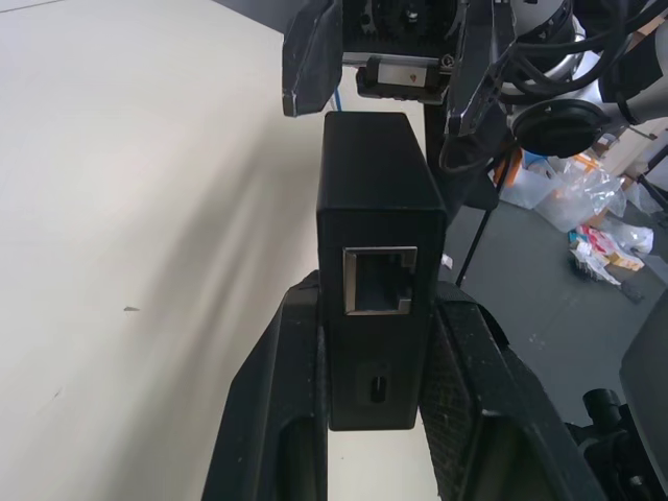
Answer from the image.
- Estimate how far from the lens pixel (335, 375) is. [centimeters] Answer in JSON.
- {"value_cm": 7.9}
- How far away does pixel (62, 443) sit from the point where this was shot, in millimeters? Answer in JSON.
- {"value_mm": 142}
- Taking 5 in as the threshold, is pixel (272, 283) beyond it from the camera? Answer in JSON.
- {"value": true}
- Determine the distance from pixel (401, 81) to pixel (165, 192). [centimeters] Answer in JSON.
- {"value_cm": 16.0}
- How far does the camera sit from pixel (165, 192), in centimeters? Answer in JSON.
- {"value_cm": 25.0}
